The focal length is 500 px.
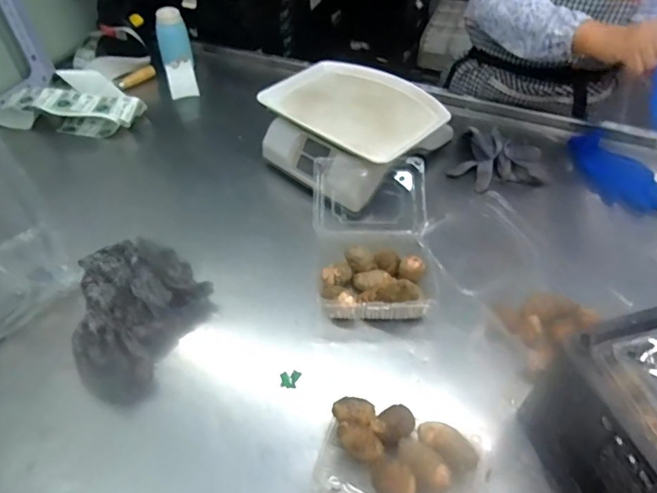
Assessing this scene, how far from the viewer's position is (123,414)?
601 millimetres

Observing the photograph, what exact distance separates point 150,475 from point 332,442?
8.26 inches

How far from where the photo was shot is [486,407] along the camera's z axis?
2.042 feet

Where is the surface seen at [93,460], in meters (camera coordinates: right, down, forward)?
(-0.270, 0.246, 0.565)

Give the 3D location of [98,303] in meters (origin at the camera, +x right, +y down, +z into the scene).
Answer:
(-0.313, 0.077, 0.665)

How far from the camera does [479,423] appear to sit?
0.612m

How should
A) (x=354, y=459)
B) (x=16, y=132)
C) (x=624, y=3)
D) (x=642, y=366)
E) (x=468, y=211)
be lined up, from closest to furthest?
(x=642, y=366)
(x=354, y=459)
(x=468, y=211)
(x=624, y=3)
(x=16, y=132)

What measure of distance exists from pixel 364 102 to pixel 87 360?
23.57 inches

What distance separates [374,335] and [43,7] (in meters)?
1.090

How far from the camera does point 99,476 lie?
55.5cm

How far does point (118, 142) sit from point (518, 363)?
2.850ft

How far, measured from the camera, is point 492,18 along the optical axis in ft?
2.855

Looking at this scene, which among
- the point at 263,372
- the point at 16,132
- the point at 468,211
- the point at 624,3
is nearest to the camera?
the point at 263,372

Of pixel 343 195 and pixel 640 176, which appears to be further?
pixel 640 176

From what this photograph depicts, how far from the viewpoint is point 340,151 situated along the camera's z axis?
82.4 centimetres

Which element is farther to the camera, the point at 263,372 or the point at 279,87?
the point at 279,87

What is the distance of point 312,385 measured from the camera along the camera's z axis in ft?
2.102

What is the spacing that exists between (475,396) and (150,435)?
1.306 feet

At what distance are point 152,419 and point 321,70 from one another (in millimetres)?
671

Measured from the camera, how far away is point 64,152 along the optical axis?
3.360 ft

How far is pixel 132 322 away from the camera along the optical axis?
0.648m

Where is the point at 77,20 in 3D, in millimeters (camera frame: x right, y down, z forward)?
(-641, -577, 1249)

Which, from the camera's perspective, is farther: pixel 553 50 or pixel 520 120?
pixel 520 120
